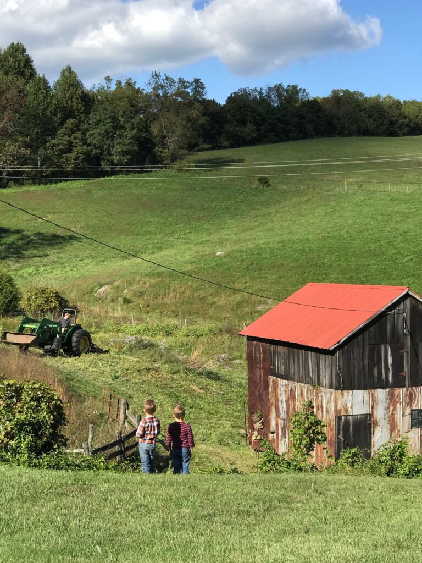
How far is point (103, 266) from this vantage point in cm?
5497

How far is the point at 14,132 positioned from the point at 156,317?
34.2 metres

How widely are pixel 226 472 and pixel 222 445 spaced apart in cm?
545

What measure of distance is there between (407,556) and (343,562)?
84 cm

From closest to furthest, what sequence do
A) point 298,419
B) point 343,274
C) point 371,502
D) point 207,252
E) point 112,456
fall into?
point 371,502
point 112,456
point 298,419
point 343,274
point 207,252

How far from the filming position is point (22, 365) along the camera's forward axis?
2033 cm

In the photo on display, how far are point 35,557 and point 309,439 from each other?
12447 millimetres

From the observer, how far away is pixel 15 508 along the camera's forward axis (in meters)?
8.83

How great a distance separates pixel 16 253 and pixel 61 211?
12349 mm

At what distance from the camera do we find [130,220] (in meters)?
68.4

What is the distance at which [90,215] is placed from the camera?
69312 millimetres

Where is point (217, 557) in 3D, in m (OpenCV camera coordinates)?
(0.08, 3.07, 7.21)

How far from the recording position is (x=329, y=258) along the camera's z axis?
1923 inches

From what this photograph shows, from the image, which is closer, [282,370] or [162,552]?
[162,552]

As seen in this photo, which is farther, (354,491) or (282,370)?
(282,370)

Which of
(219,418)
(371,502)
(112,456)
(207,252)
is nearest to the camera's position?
(371,502)

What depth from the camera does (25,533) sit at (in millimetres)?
7762

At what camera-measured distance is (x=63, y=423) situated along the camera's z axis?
550 inches

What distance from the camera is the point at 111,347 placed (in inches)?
1261

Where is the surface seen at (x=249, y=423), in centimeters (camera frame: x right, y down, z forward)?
(130, 477, 2177)

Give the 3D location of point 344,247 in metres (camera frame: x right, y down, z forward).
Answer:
(10.52, -2.71, 51.00)

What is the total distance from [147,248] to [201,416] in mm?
38002

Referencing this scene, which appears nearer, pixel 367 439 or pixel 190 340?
pixel 367 439
